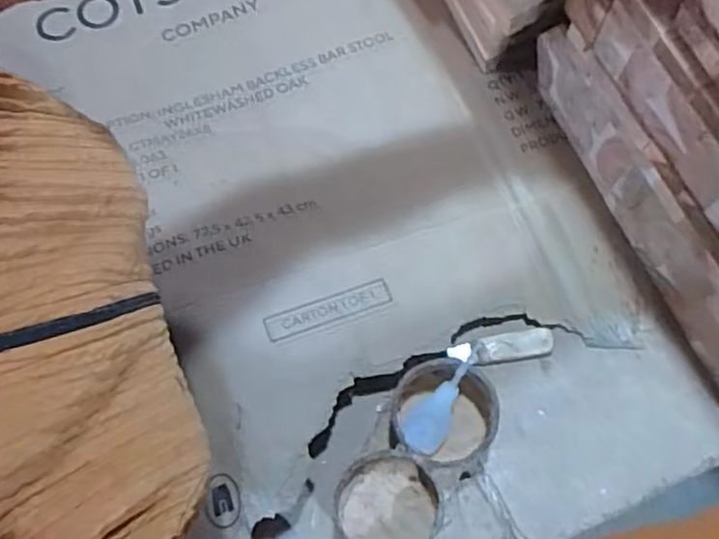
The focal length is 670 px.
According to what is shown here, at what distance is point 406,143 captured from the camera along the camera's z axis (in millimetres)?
636

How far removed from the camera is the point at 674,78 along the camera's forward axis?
44.2 cm

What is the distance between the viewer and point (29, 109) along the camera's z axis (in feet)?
0.909

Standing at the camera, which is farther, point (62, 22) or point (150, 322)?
point (62, 22)

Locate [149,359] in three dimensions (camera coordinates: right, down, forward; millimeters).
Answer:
(-105, 45, 336)

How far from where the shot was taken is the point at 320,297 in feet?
1.854

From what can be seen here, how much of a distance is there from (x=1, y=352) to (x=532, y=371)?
0.442 metres

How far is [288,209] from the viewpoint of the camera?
603 millimetres

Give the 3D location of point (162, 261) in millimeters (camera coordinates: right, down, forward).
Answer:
(-167, -7, 571)

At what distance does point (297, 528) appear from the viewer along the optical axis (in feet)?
1.776

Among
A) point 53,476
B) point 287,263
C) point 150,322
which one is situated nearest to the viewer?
point 53,476

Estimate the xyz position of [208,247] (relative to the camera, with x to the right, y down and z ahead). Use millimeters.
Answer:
(-131, -19, 580)

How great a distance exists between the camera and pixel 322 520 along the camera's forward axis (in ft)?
1.782

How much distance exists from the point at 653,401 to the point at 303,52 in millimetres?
459

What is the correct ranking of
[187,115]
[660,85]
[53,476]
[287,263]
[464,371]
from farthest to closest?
1. [187,115]
2. [287,263]
3. [464,371]
4. [660,85]
5. [53,476]

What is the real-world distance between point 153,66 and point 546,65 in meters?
0.380

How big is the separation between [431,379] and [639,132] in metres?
0.258

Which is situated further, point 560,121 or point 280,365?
point 560,121

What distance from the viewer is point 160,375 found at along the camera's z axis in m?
0.343

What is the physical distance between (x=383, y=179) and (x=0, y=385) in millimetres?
435

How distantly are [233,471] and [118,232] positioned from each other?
0.257 meters

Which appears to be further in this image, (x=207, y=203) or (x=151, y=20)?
(x=151, y=20)

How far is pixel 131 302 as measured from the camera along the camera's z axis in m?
0.326
